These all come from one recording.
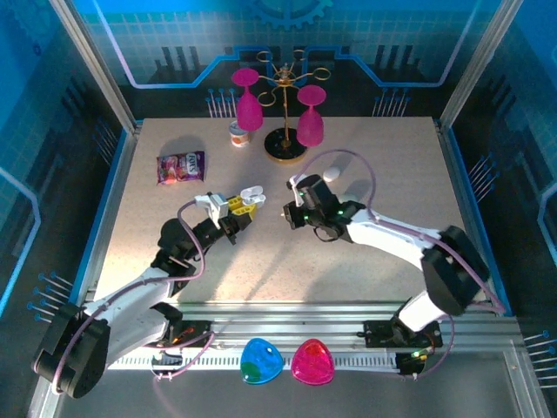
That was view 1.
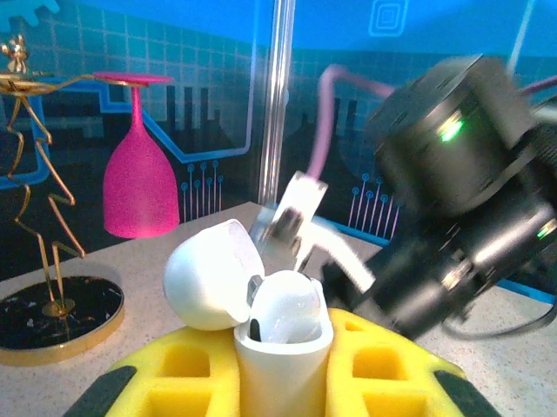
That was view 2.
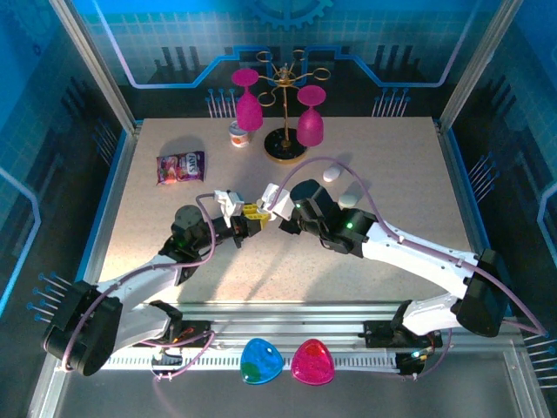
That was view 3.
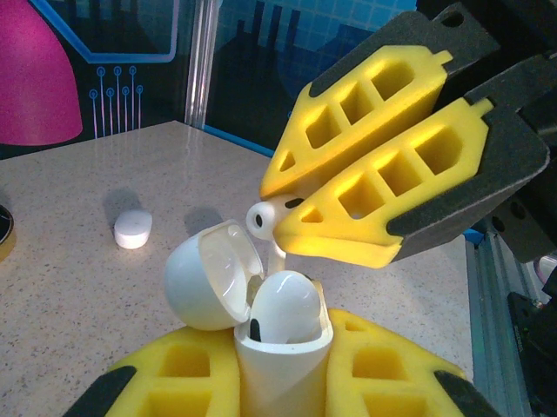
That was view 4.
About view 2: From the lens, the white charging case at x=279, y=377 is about 0.063m away.
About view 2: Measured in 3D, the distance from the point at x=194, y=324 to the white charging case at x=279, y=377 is 0.020m.
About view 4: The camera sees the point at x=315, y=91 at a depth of 0.106m.
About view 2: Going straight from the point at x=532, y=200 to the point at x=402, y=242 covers 0.071m.
